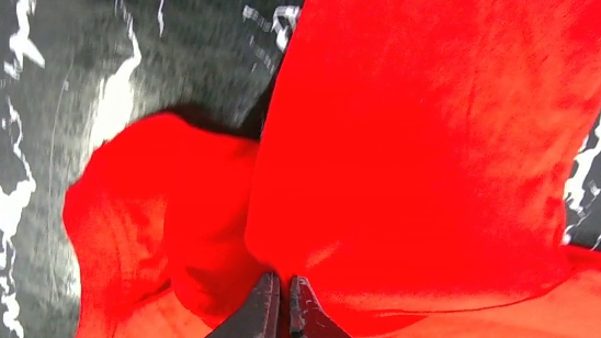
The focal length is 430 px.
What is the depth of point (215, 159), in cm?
19.5
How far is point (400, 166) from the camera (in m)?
0.21
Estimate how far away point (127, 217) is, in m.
0.20
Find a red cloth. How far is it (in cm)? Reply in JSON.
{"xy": [438, 96], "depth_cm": 20.4}
